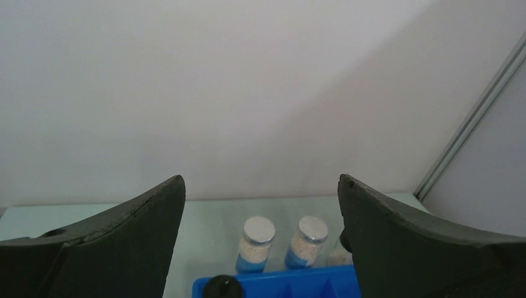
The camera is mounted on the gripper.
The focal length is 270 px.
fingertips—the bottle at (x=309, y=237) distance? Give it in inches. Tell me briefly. Approximately 14.1 inches.
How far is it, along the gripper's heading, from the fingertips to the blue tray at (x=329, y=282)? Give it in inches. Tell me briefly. Close to 1.8 inches.
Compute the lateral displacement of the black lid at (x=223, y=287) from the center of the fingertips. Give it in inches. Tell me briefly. Approximately 2.3 inches to the left.
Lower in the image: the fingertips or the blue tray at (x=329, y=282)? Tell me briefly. The blue tray at (x=329, y=282) is lower in the image.
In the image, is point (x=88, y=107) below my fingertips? No.
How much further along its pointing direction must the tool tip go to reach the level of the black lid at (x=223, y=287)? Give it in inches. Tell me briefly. Approx. 0.5 inches.
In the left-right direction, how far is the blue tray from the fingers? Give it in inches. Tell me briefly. Best guess: 5.0 inches to the right.
